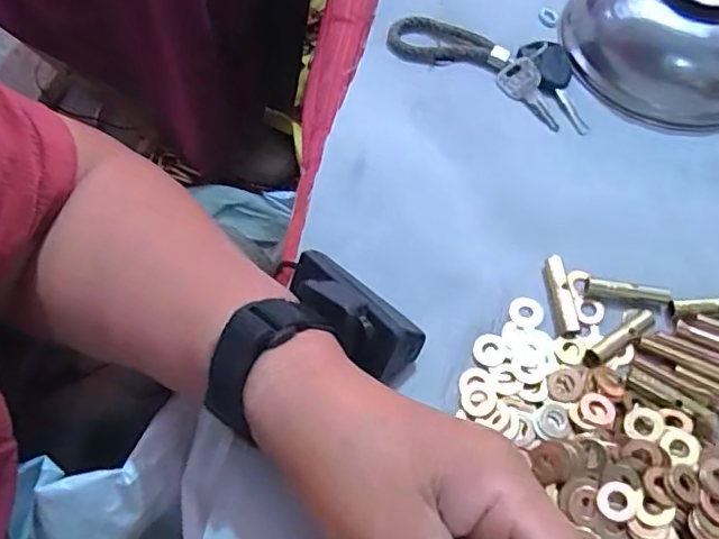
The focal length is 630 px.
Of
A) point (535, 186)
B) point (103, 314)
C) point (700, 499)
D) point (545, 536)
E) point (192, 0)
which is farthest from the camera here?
point (192, 0)

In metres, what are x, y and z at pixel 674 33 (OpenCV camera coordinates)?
(0.187, -0.141, 0.364)

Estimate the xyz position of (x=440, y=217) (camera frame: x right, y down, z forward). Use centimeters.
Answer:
(4.5, -2.9, 34.0)

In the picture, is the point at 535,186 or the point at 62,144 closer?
the point at 62,144

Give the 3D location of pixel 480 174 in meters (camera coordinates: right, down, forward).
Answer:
(0.069, -0.054, 0.354)

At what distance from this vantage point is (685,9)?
0.35 meters

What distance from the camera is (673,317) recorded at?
0.32m

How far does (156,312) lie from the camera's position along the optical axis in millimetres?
275

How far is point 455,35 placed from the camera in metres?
0.40

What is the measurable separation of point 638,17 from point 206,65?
64.1 centimetres

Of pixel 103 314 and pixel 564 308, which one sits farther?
pixel 564 308

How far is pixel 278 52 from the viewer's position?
0.82m

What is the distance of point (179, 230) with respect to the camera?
30.7cm

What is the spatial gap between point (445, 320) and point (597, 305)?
0.264 feet

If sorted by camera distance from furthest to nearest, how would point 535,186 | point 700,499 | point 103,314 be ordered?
point 535,186 > point 103,314 > point 700,499

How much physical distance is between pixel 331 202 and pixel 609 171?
0.16 meters

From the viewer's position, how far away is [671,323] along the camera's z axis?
12.41 inches

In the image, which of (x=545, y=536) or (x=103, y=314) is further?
(x=103, y=314)

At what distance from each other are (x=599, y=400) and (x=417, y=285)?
4.09 inches

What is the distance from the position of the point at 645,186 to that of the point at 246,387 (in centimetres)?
25.9

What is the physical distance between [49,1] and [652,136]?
2.772 feet

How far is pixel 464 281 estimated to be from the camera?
1.069 ft

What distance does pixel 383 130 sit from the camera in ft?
1.18
